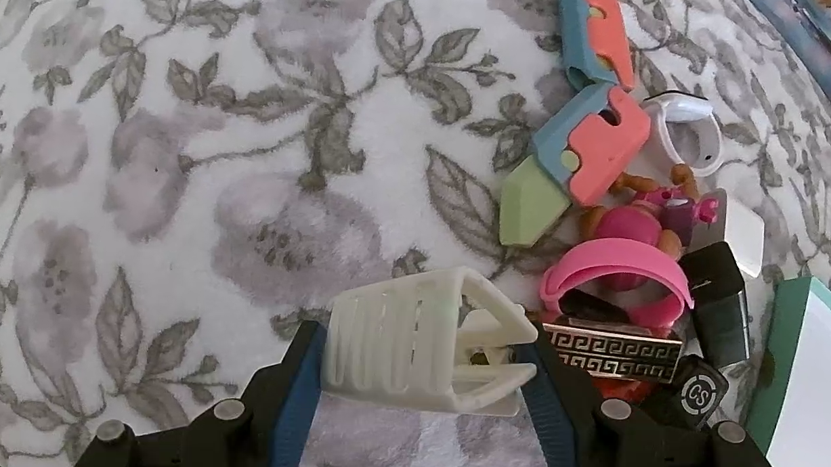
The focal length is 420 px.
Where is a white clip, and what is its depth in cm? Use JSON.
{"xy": [427, 344], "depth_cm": 8.3}
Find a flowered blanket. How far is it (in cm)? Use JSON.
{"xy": [217, 63], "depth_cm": 17.8}
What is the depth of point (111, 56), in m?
0.169
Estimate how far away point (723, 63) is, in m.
0.241
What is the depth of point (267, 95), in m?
0.178
